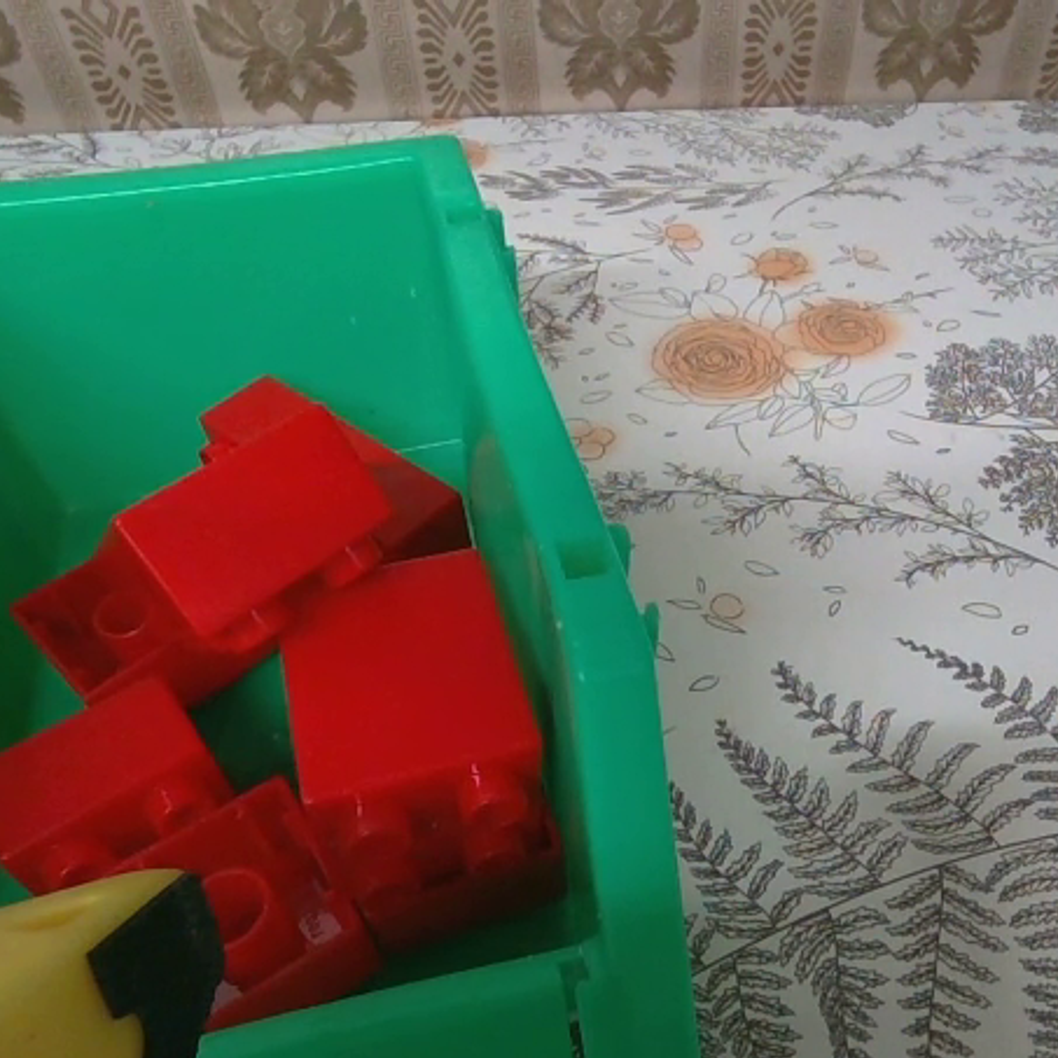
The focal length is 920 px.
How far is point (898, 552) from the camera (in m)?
0.22
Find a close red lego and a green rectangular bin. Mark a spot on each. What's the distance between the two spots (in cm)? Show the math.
Close red lego: at (117, 776), depth ~ 14.3 cm
Green rectangular bin: at (80, 314), depth ~ 18.9 cm
Offset in the image plane ~ 9.3 cm
Depth offset = 18.9 - 14.3 = 4.6 cm
Total distance = sqrt(offset in the image plane**2 + depth offset**2) = sqrt(9.3**2 + 4.6**2) = 10.4 cm
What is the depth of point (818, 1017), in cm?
15.3
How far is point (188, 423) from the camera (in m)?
0.21
